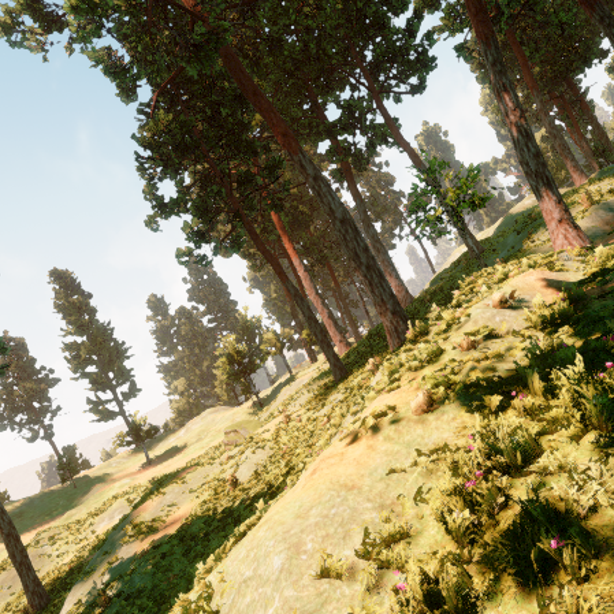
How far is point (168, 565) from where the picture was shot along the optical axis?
581 inches

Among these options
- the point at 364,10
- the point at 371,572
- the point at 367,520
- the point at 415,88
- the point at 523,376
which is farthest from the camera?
the point at 415,88

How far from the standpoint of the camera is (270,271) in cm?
7951

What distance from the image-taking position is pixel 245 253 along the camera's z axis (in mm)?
46621

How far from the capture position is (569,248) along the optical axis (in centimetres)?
1236

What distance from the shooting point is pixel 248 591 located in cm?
371

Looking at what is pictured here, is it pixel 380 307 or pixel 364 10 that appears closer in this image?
pixel 380 307

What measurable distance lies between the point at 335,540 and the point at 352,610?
726 millimetres

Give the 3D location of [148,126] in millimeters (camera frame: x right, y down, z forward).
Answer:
(-7374, -8549, 21922)

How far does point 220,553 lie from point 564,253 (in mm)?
12344

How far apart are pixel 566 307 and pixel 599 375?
3.63 meters

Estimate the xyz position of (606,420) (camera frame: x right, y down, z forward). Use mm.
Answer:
(2359, 894, 3183)

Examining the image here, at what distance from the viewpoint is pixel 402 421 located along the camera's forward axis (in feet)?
17.2

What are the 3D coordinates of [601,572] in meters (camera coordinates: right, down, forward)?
(1.65, 1.49, 2.26)

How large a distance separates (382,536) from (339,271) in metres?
65.3

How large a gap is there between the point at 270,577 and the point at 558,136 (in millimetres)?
42362

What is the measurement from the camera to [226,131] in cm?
2738

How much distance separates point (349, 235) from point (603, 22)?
62.8ft

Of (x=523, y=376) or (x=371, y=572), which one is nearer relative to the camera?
(x=371, y=572)

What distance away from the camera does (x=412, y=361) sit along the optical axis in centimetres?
703

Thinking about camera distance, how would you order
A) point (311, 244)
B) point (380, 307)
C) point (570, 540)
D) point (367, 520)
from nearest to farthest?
point (570, 540)
point (367, 520)
point (380, 307)
point (311, 244)

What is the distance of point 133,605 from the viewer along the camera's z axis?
1355 centimetres

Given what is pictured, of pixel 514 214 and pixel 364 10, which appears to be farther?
pixel 514 214
